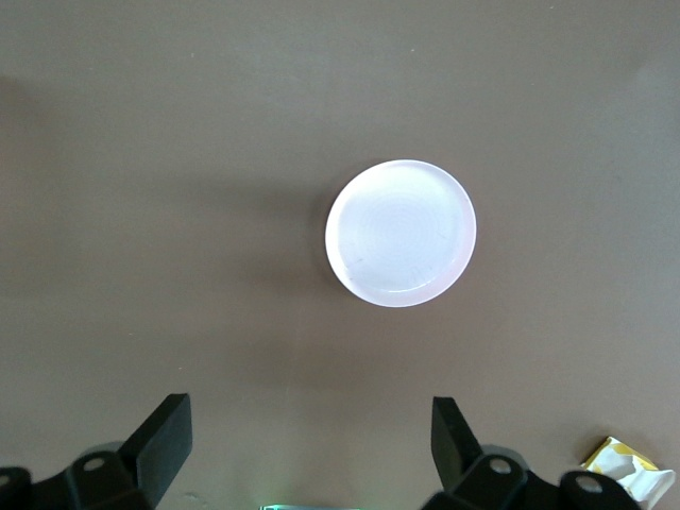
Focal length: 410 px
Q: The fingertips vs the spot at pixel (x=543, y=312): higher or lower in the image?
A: lower
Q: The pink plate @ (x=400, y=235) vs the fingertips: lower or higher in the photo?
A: higher
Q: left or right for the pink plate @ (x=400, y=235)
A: right
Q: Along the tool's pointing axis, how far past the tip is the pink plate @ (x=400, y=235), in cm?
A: 35.4
